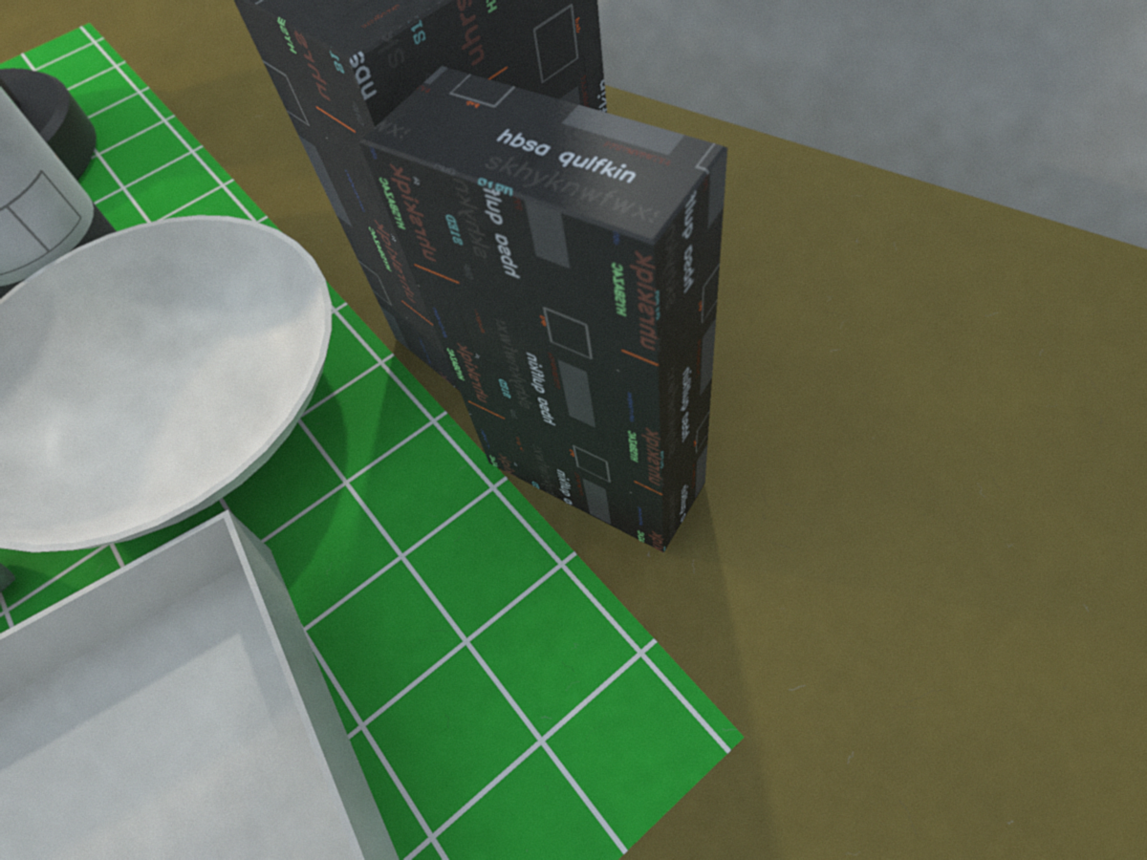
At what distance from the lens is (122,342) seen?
15.38 inches

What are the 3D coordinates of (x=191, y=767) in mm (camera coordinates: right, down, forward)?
(-139, 123, 278)

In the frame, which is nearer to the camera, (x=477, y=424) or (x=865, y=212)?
(x=477, y=424)

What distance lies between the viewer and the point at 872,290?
367mm

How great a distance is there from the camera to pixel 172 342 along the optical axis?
1.290ft

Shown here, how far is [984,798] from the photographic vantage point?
0.812 feet

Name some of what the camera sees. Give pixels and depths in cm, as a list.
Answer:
- box [565, 287]: 19.8 cm

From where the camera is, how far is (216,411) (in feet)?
1.20

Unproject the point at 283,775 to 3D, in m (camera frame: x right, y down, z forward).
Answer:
(-0.103, 0.123, 0.273)

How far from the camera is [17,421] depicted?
0.36 m

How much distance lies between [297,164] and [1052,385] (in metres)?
0.43

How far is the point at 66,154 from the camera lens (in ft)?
1.55

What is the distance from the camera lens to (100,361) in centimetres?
38.6

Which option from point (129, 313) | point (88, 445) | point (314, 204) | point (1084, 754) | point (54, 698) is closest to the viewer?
point (1084, 754)

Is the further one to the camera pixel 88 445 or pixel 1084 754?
pixel 88 445

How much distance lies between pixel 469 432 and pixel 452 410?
0.02 m

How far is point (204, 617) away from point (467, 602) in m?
0.11

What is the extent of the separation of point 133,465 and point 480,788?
0.724 ft
